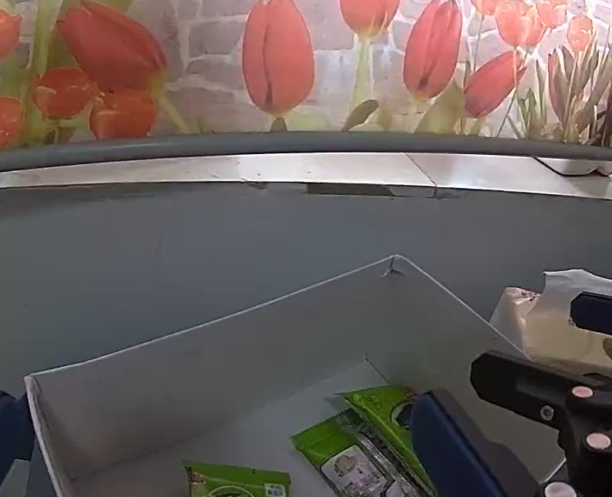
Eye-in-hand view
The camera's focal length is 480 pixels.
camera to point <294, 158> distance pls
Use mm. Somewhere near 483 mm.
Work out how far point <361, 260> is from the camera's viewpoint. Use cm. Approximately 50.5 cm.
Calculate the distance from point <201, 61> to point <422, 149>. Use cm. 22.3 cm or so.
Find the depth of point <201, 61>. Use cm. Maybe 33.9 cm.
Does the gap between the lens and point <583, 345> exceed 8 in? yes
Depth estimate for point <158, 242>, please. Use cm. Point <158, 242> sits about 44.2 cm away.
